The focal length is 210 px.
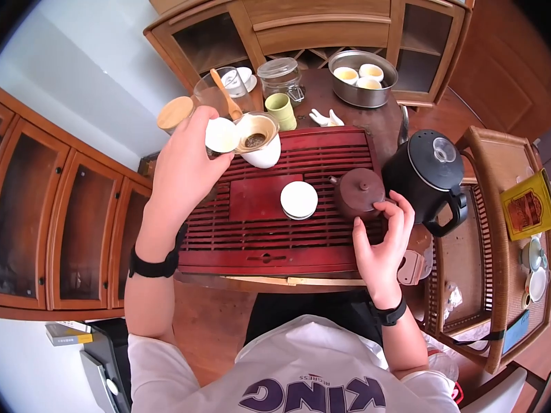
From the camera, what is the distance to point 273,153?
0.372m

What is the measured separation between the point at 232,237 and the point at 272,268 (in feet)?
0.311

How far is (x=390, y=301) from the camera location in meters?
0.256

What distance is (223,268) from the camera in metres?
0.372

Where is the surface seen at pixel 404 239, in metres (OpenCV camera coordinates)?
(0.179, 0.043, 0.251)

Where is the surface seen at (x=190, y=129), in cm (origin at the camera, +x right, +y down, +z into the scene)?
(-9.1, -8.5, 20.6)

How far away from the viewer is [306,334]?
0.347 metres

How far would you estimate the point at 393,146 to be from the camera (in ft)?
1.301

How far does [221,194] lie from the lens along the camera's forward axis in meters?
0.410

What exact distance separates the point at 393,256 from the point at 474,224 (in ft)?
3.046

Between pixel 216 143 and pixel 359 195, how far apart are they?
205 mm

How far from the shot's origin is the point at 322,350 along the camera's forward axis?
0.303 metres

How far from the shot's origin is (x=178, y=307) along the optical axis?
1.065m

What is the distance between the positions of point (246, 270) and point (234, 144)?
21.6cm

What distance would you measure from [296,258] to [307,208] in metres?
0.095

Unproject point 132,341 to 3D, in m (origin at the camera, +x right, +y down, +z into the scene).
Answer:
(-0.200, 0.182, 0.197)

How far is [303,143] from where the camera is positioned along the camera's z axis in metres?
0.399
